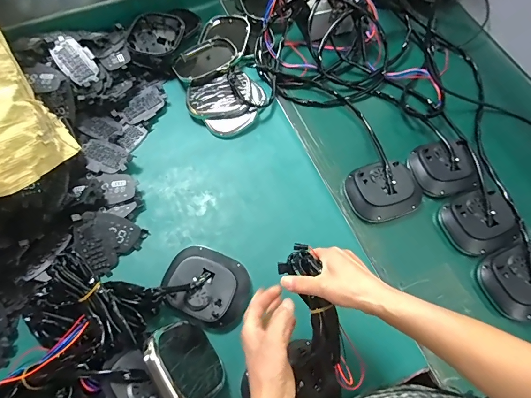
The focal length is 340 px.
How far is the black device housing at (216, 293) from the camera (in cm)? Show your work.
Edge pixels: (168, 268), (246, 307)
Actual span: about 14.6 cm
Span in the image = sqrt((246 - 168)^2 + (307 - 268)^2) = 87 px
Depth = focal length * actual span / span in the image = 340 * 14.6 / 87 = 57.1 cm
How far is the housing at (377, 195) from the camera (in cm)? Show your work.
Edge pixels: (349, 203), (414, 179)
Actual span: about 13.5 cm
Span in the image = sqrt((414 - 349)^2 + (203 - 179)^2) = 69 px
Depth = focal length * actual span / span in the image = 340 * 13.5 / 69 = 66.5 cm
